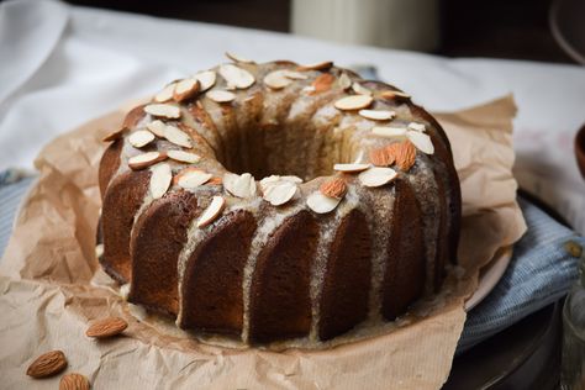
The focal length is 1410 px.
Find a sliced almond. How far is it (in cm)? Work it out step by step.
Pixel: (377, 177)
Opposite edges: (358, 178), (395, 173)
Size in pixels = sqrt((395 - 358)**2 + (178 - 173)**2) = 37 px
True size ~ 2.2 cm
Depth = focal length * true size / size in pixels = 1410 * 2.2 / 37 = 83.8 cm
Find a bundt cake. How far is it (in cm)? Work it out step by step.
Pixel: (279, 201)
Opposite edges: (104, 201), (459, 201)
Size in pixels = 459 - 104 = 355 px
True size ~ 21.6 cm
Depth = focal length * true size / size in pixels = 1410 * 21.6 / 355 = 85.8 cm
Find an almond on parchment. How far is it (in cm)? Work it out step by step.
Pixel: (106, 327)
Opposite edges: (85, 332), (127, 322)
Size in pixels = sqrt((127 - 85)**2 + (332 - 322)**2) = 43 px
True size ~ 2.6 cm
Depth = focal length * true size / size in pixels = 1410 * 2.6 / 43 = 85.3 cm
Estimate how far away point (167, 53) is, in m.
1.263
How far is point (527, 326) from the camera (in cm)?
88.0
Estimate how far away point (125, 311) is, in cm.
87.3
